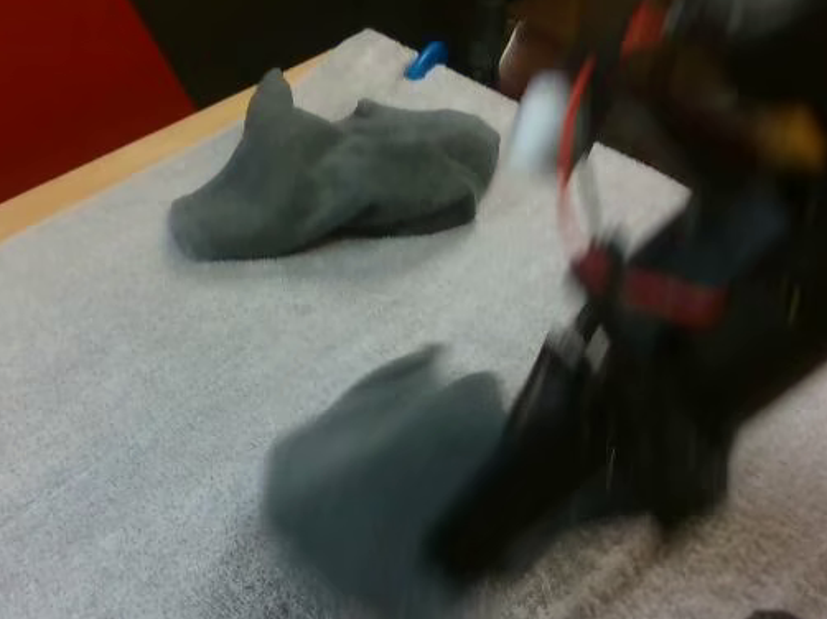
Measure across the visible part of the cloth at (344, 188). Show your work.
Real span ≈ 17.1 cm
Edges: (227, 162), (473, 217)
Apparent span = √((473 − 227)² + (217 − 162)²) = 252 px
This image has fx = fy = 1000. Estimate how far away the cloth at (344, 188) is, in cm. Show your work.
Distance from the camera = focal length × real span ÷ apparent span = 1000 × 17.1 ÷ 252 = 67.9 cm
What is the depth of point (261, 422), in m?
0.583
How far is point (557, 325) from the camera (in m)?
0.638
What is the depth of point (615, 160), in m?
0.745
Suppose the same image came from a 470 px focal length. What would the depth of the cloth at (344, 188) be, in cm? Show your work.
Distance from the camera = focal length × real span ÷ apparent span = 470 × 17.1 ÷ 252 = 31.9 cm
